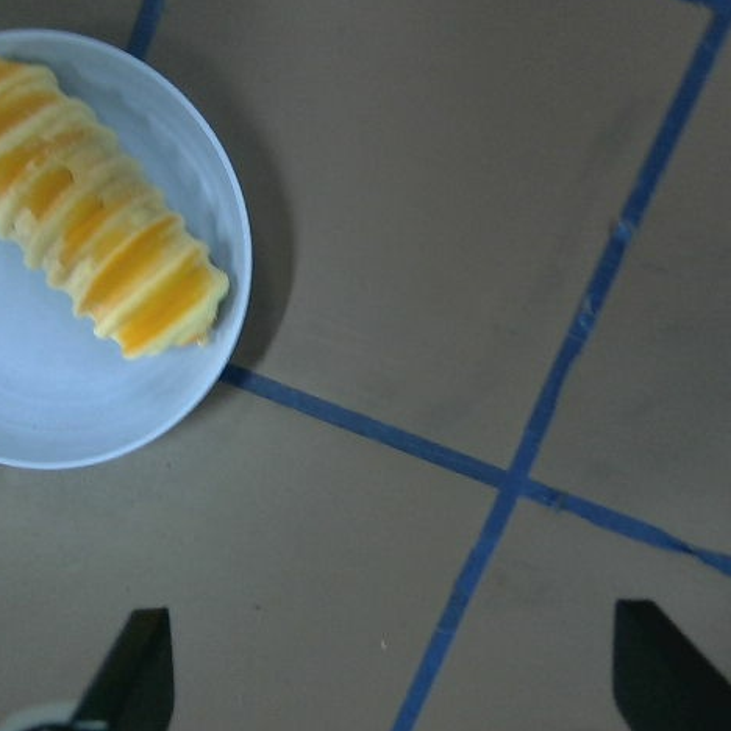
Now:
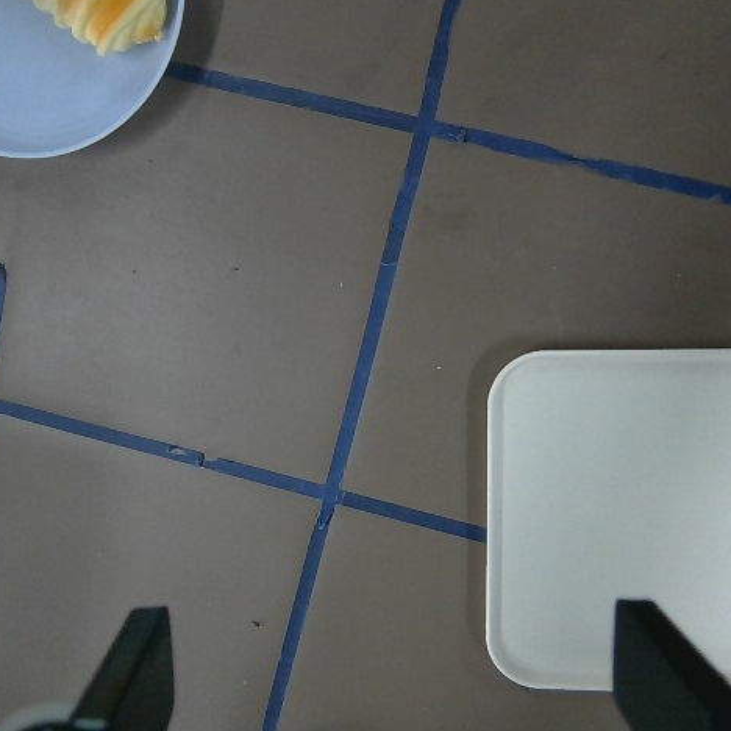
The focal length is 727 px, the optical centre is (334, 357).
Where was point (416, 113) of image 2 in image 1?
[506, 466]
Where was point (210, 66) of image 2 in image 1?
[260, 370]
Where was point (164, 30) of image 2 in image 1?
[211, 334]
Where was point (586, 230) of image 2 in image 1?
[688, 631]
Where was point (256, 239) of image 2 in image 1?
[288, 578]
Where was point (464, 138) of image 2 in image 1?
[561, 504]
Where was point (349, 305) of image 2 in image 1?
[390, 671]
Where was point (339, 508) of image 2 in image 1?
out of view
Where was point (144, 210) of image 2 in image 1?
[152, 521]
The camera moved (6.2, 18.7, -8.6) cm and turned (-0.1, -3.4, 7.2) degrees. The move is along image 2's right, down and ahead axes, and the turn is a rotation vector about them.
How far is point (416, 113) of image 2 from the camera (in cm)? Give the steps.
Same point in image 1: (506, 466)
Lens distortion: small
Without the rotation = (506, 466) rotated by (0.1, 3.4, -7.2) degrees = (565, 441)
Shift in y = 441 − 113 = 328 px
Pixels from centre = 441 − 357 = 84 px
Depth = (focal length × move down − pixels from centre × move ahead) ÷ shift = (727 × 18.7 − 84 × (-8.6)) ÷ 328 = (13594.9 − (-722.4)) ÷ 328 = 14317.3 ÷ 328 = 43.7 cm
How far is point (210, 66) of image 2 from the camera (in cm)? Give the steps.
Same point in image 1: (260, 370)
Lens distortion: small
Without the rotation = (260, 370) rotated by (0.1, 3.4, -7.2) degrees = (305, 375)
Shift in y = 375 − 66 = 309 px
Pixels from centre = 375 − 357 = 18 px
Depth = (focal length × move down − pixels from centre × move ahead) ÷ shift = (727 × 18.7 − 18 × (-8.6)) ÷ 309 = (13594.9 − (-154.8)) ÷ 309 = 13749.7 ÷ 309 = 44.5 cm
